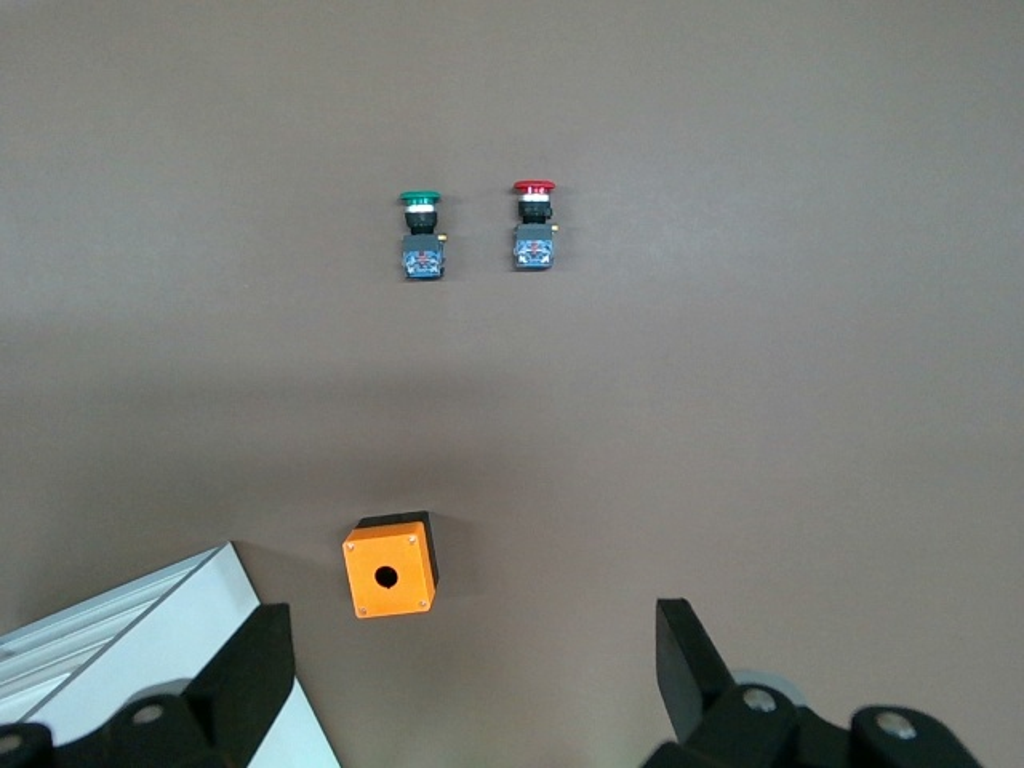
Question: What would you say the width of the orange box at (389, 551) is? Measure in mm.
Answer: Just about 81 mm.

